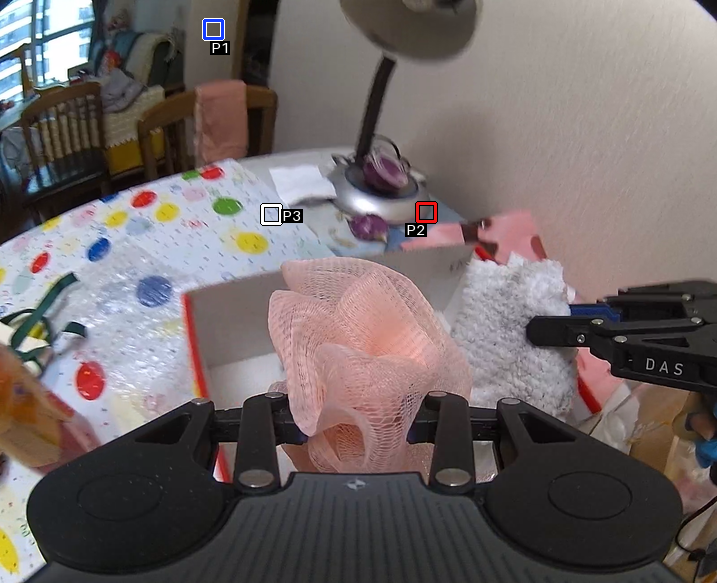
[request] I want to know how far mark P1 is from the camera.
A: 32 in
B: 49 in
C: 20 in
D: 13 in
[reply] B
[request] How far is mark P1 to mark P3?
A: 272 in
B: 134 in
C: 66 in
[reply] C
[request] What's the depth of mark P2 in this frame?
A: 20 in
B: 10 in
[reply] A
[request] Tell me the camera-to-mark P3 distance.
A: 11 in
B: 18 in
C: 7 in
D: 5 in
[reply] B
